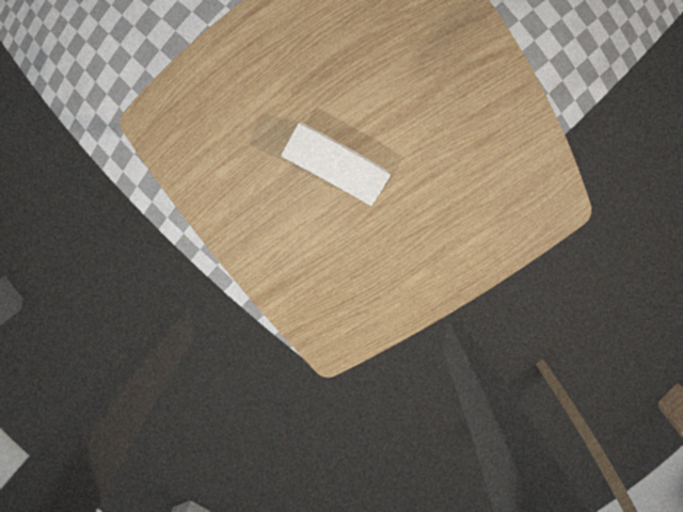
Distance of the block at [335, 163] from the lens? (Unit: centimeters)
30.4 cm
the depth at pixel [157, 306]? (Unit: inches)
50.7 in
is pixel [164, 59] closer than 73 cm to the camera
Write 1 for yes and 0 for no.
1
